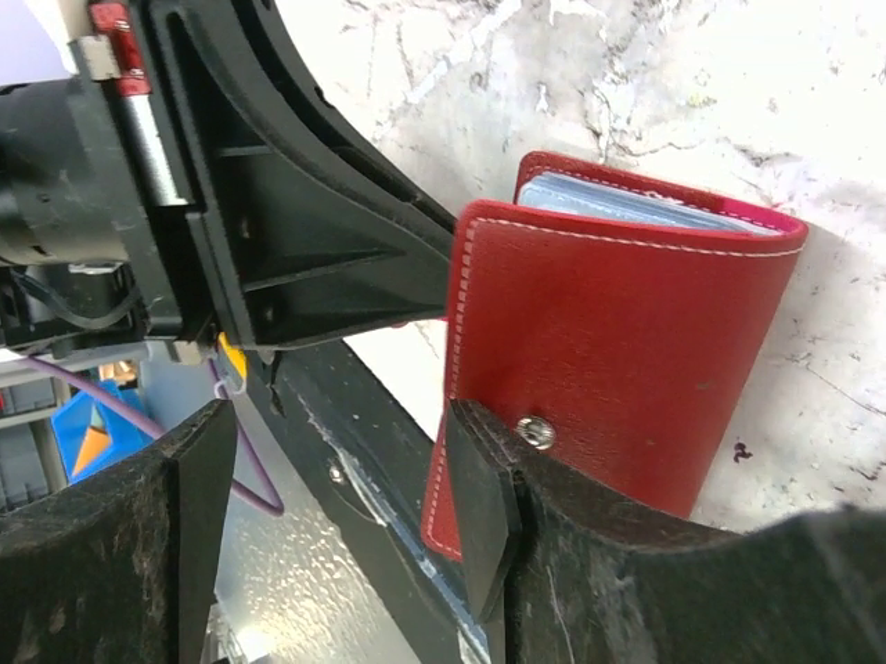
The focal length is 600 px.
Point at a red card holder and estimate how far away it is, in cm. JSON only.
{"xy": [612, 311], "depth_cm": 12.5}
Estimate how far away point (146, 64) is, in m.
0.135
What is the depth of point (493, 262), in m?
0.128
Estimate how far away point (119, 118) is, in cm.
14.4
